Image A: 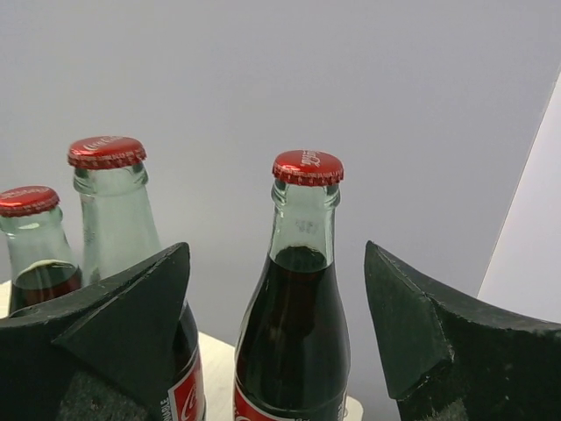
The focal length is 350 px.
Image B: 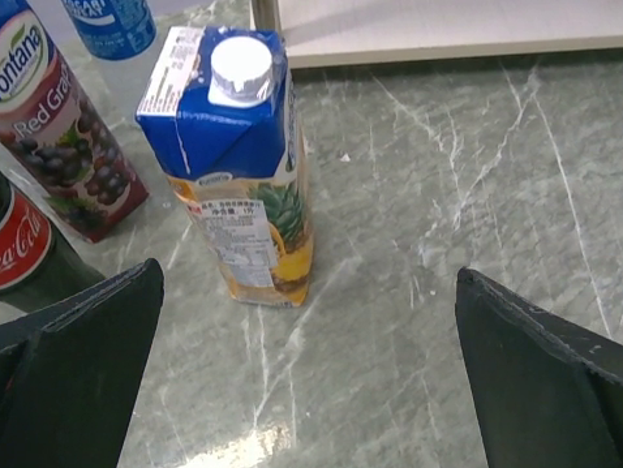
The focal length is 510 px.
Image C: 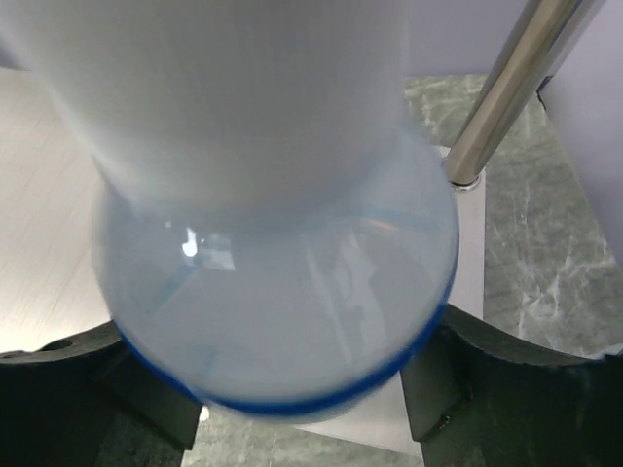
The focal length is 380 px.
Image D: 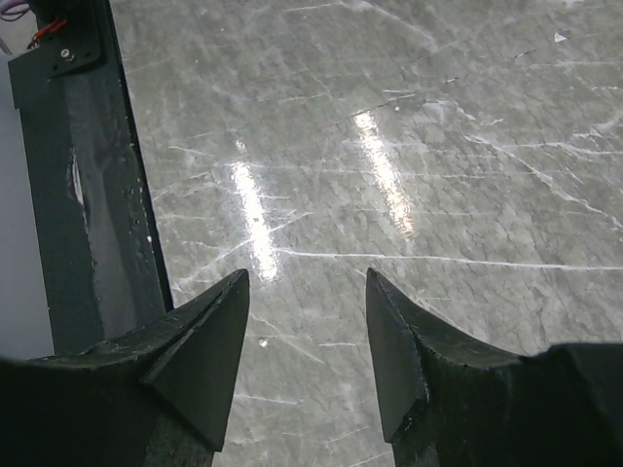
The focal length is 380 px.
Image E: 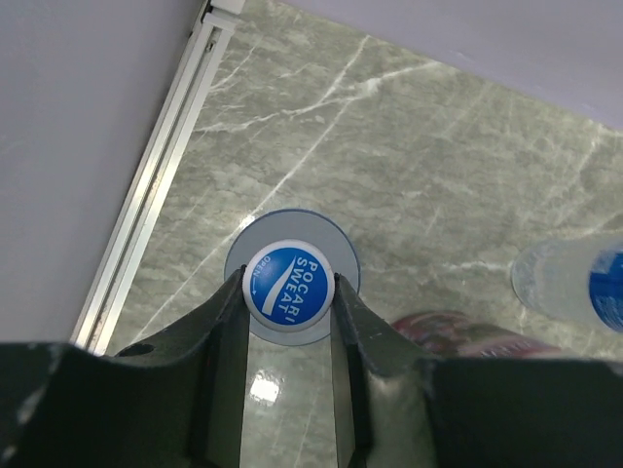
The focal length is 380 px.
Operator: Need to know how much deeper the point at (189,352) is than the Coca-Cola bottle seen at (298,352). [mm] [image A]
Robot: Approx. 28 mm
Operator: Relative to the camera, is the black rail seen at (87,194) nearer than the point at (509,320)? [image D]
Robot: No
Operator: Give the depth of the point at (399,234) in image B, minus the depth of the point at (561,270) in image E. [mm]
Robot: 190 mm
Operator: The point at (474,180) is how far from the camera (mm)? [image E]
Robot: Approx. 338 mm
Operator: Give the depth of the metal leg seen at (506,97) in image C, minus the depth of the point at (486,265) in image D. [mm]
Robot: -122 mm
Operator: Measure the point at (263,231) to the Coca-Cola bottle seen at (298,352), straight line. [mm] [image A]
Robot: Approx. 328 mm
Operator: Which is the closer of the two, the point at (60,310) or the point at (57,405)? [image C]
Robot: The point at (57,405)
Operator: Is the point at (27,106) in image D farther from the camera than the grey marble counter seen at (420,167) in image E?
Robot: Yes
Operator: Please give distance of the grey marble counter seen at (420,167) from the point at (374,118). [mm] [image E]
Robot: Approx. 59 mm
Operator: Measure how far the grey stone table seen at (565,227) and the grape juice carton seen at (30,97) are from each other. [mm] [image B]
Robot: Approx. 440 mm
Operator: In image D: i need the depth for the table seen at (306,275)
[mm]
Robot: Approx. 339 mm
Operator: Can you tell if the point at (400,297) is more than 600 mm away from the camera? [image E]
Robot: No
